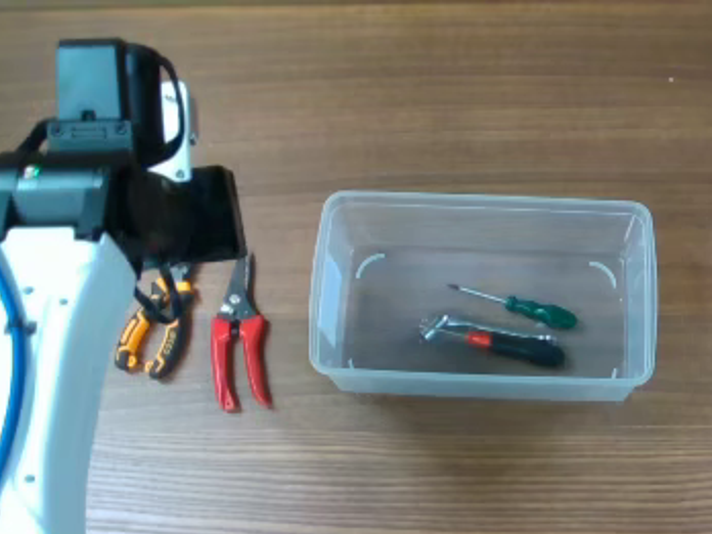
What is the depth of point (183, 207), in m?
0.625
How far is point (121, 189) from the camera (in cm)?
50.3
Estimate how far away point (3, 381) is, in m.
0.442
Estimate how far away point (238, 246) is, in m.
0.677
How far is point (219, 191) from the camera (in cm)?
67.3
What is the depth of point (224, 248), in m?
0.677
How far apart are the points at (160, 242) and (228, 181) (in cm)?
9.3
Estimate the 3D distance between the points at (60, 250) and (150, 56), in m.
0.167
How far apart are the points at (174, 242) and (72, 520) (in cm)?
24.7
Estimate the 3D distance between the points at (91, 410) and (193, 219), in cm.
21.4
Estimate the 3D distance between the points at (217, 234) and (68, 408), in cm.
25.6
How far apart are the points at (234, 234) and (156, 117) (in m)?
0.115
